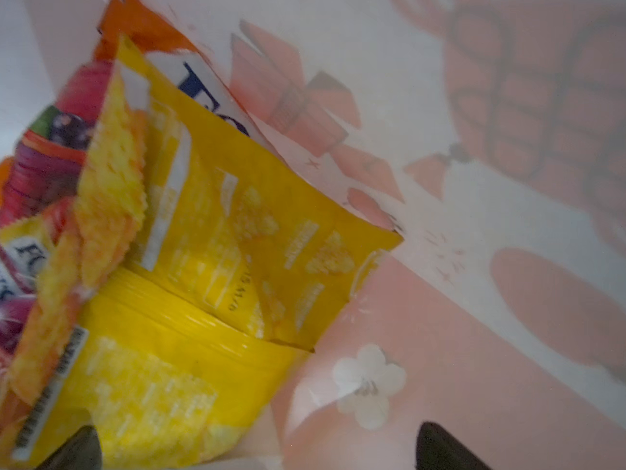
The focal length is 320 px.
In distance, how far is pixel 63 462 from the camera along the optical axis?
0.066 m

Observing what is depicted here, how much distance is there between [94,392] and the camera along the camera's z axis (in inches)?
4.56

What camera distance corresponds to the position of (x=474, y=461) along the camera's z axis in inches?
3.16

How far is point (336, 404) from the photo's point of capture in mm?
232

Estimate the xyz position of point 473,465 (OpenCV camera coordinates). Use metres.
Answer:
(0.035, 0.049, 0.079)

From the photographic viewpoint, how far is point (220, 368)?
144mm

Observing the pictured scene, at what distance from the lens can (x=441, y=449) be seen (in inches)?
3.34

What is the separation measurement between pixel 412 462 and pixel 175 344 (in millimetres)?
202

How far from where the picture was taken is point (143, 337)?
125 millimetres

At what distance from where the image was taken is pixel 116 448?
0.394ft

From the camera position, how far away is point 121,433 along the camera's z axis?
121 millimetres

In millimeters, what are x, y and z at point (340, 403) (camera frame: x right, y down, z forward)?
(18, 113, 234)

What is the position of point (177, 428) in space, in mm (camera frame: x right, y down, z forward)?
(-61, 81, 134)
